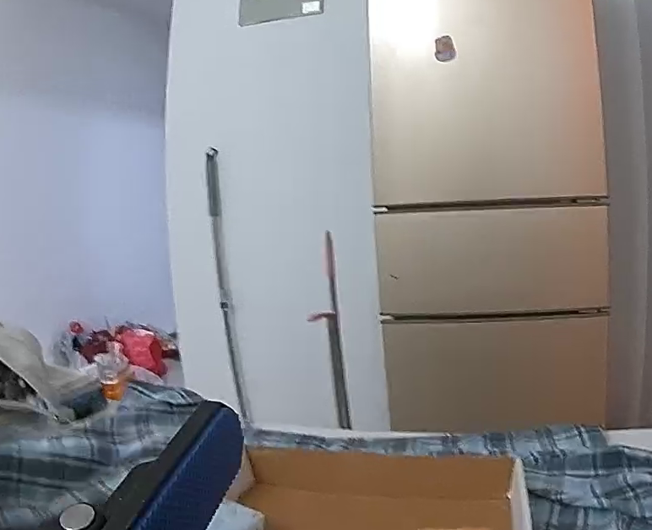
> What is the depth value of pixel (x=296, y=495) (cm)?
41.6 centimetres
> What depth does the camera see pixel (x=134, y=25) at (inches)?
128.3 inches
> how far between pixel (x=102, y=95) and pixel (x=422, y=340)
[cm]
289.9 centimetres
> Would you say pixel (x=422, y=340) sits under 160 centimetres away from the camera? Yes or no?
Yes
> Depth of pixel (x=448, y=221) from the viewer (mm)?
1105 millimetres
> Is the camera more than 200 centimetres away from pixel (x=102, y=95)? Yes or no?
Yes
